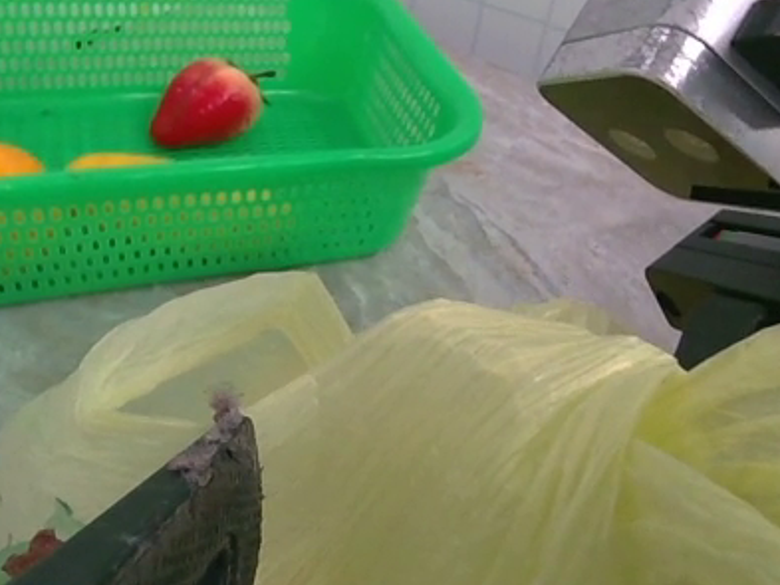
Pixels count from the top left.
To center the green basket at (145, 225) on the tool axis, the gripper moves 6.5in left and 4.6in down.
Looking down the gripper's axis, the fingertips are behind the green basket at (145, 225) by 10.1in.
